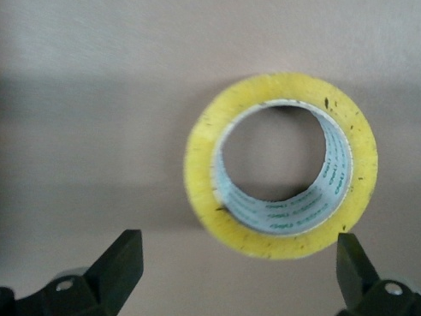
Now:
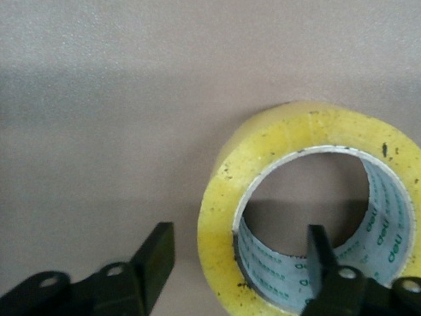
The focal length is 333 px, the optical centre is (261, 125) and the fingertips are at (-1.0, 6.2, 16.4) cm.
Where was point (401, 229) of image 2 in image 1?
[344, 167]
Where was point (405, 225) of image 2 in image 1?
[346, 164]
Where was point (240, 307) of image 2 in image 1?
[217, 228]
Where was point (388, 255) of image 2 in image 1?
[335, 190]
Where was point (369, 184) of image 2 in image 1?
[325, 139]
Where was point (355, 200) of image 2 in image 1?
[315, 154]
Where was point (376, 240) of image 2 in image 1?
[328, 181]
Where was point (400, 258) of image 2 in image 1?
[342, 189]
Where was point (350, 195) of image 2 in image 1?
[310, 149]
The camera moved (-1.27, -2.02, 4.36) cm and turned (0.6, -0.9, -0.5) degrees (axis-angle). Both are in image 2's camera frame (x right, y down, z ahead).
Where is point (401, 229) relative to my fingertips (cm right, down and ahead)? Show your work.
In image 1: (344, 167)
Lens distortion: small
Corrected for the turn = (344, 167) rotated by (-0.6, 0.9, 0.5) degrees = (349, 171)
Shift in y = 171 − 229 = -58 px
Pixels from centre = 171 − 125 = 46 px
Depth = (focal length × move down − pixels from centre × move ahead) ÷ shift = (333 × (-2.02) − 46 × 4.36) ÷ (-58) = (-672.66 − 200.56) ÷ (-58) = -873.22 ÷ (-58) = 15.1 cm
Right of the camera = (x − centre x) × depth ÷ focal length = (401 − 261) × 15.1 ÷ 333 = 6.3 cm
Down from the camera = (y − centre y) × depth ÷ focal length = (229 − 125) × 15.1 ÷ 333 = 4.7 cm
From the fingertips = (right, down, depth) − fingertips = (6.3, 4.7, 15.1) − (-1.0, 6.2, 16.4) = (7.3, -1.5, -1.3) cm
Between the fingers? no
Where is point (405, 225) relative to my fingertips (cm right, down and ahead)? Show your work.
In image 1: (346, 164)
Lens distortion: small
Corrected for the turn = (346, 164) rotated by (-0.6, 0.9, 0.5) degrees = (351, 168)
Shift in y = 168 − 225 = -57 px
Pixels from centre = 168 − 125 = 43 px
Depth = (focal length × move down − pixels from centre × move ahead) ÷ shift = (333 × (-2.02) − 43 × 4.36) ÷ (-57) = (-672.66 − 187.48) ÷ (-57) = -860.14 ÷ (-57) = 15.1 cm
Right of the camera = (x − centre x) × depth ÷ focal length = (405 − 261) × 15.1 ÷ 333 = 6.5 cm
Down from the camera = (y − centre y) × depth ÷ focal length = (225 − 125) × 15.1 ÷ 333 = 4.5 cm
From the fingertips = (right, down, depth) − fingertips = (6.5, 4.5, 15.1) − (-1.0, 6.2, 16.4) = (7.5, -1.7, -1.3) cm
Between the fingers? no
